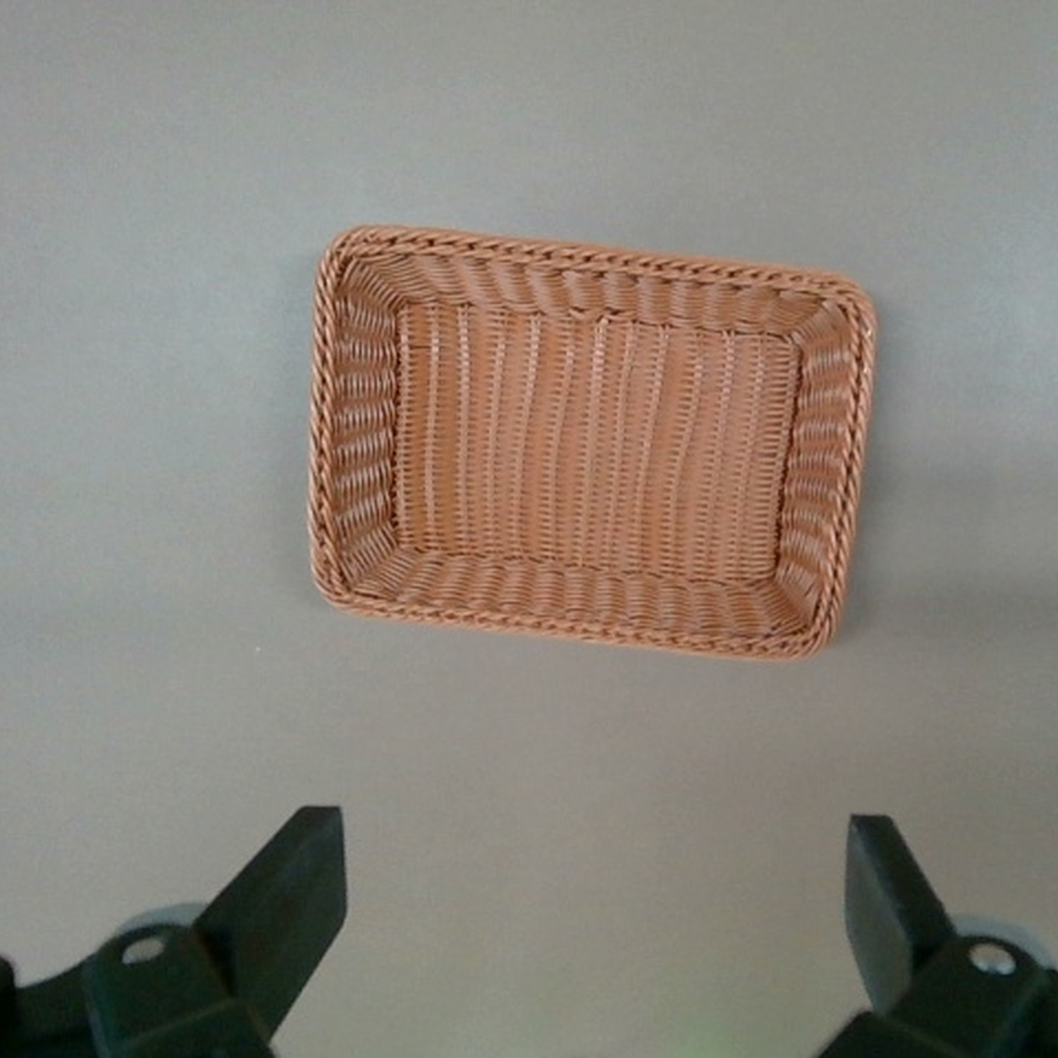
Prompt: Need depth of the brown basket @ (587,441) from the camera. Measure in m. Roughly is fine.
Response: about 0.59 meters

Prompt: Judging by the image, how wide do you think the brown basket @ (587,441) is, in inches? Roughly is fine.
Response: about 10 inches

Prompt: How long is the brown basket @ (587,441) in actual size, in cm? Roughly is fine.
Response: about 34 centimeters

